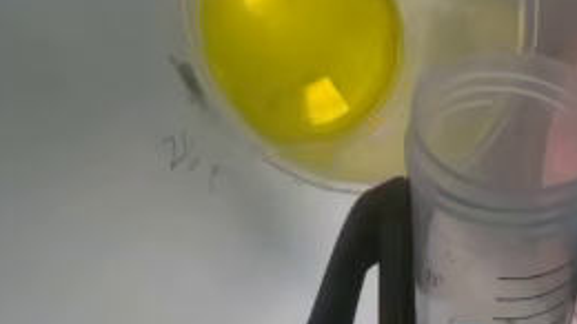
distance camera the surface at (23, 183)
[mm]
Approx. 258 mm.

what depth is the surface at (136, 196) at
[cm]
Approx. 26.2 cm.

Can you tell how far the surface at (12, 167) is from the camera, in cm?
Approx. 25.7 cm.

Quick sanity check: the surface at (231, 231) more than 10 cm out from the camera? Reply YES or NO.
YES.

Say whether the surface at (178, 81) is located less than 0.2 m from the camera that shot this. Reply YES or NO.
NO.

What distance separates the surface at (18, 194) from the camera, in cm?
Approx. 25.8 cm.

